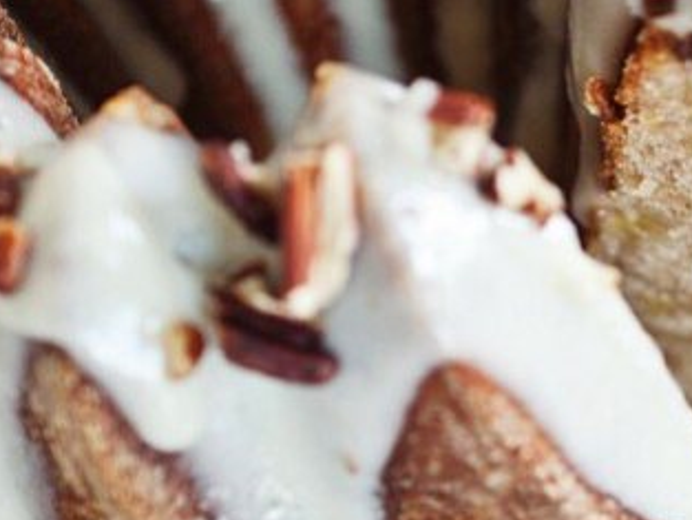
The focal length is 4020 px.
To grasp the chopped pecan nut at (317, 226), what opening width is needed? (Unit: centimetres) roughly 0.8 centimeters
Give the true size of the chopped pecan nut at (317, 226) along its longest axis. (Unit: centimetres) roughly 1.8 centimeters
Report the depth value at the chopped pecan nut at (317, 226). (Unit: centimetres) roughly 40.4 centimeters
